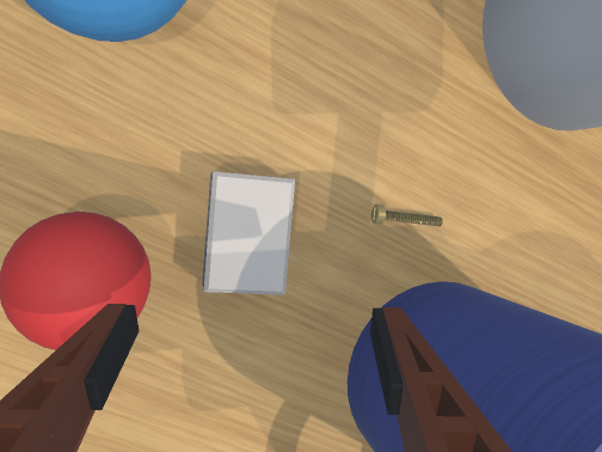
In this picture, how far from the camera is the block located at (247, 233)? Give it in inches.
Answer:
6.2
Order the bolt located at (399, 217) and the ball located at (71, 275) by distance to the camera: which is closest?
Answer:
ball
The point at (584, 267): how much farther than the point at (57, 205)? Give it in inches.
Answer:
2.1
